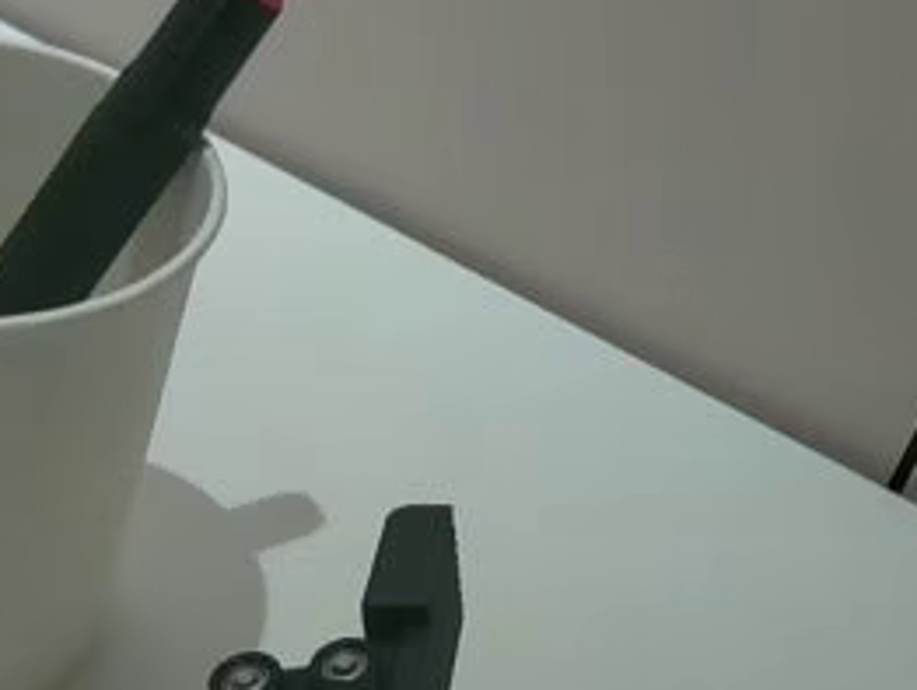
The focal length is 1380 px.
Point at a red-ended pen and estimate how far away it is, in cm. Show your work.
Pixel: (141, 131)
Edges: (85, 120), (171, 181)
Size in pixels = √((171 - 85)² + (181 - 120)²) = 105 px
Real size ≈ 1.7 cm
Distance = focal length · real size / size in pixels = 1380 · 1.7 / 105 = 22.3 cm
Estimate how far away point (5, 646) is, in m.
0.249
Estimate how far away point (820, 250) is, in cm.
39.6
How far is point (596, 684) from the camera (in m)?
0.319
